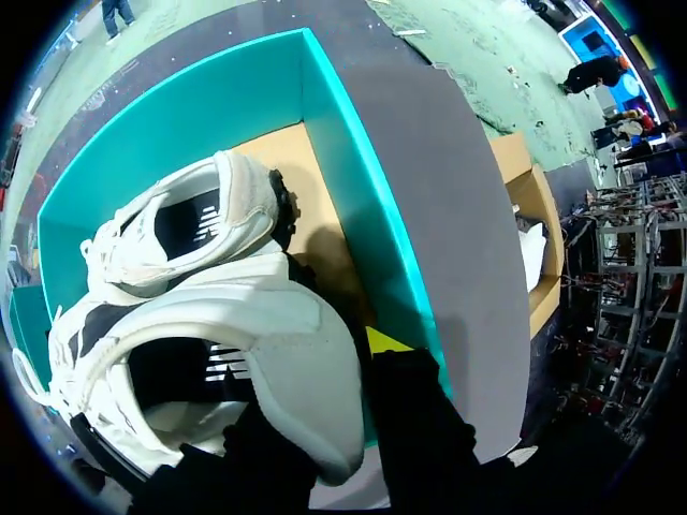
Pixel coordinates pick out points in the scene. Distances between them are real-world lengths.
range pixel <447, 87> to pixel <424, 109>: 8.7 centimeters.
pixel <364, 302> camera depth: 24.9 centimeters.
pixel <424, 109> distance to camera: 27.6 centimeters.
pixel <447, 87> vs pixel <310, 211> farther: Pixel <447, 87>.
